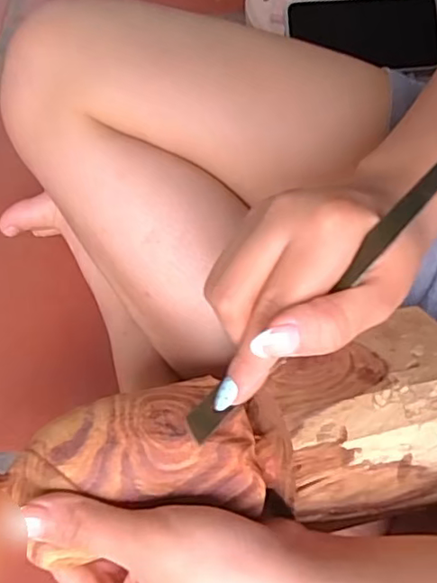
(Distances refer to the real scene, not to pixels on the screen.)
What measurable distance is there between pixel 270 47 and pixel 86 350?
28.8 centimetres

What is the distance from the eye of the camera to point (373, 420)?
0.264 m

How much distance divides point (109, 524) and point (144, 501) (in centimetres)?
2.1

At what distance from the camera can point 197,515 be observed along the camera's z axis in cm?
24.4

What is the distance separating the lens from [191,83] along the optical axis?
0.342m

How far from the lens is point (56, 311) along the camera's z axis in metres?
0.482

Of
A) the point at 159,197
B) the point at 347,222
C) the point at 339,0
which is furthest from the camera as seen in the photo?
the point at 339,0

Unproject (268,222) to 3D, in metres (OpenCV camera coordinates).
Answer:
(0.021, -0.030, 0.230)

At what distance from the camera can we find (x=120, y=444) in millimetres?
255

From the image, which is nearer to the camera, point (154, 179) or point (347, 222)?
point (347, 222)

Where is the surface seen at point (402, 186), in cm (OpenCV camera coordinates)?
(8.8, -5.0, 25.8)

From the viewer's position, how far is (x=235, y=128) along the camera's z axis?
0.349 m

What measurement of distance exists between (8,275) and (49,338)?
7.2cm

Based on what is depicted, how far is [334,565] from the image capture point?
23.8 centimetres

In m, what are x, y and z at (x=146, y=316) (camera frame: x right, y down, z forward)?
(-0.050, 0.016, 0.380)

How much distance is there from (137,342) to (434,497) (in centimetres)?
21.0

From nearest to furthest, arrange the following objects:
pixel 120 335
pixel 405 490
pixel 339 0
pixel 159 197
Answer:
1. pixel 405 490
2. pixel 159 197
3. pixel 120 335
4. pixel 339 0

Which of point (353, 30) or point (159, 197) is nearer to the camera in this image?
point (159, 197)

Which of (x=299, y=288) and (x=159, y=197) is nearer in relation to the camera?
(x=299, y=288)

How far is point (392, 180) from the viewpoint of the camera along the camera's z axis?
0.265m

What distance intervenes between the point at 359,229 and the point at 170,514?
144mm

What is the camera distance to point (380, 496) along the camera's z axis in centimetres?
28.4
